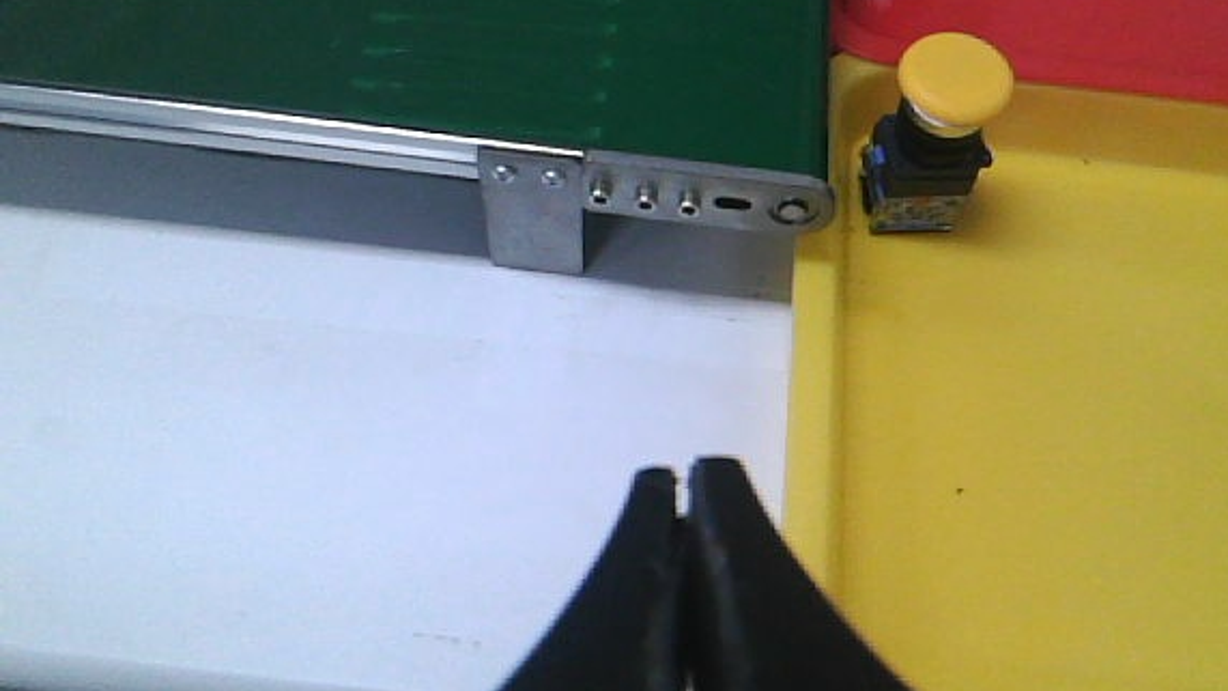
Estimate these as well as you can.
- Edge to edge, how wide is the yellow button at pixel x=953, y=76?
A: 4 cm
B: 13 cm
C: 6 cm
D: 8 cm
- A
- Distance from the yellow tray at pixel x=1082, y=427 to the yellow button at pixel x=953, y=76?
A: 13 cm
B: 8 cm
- A
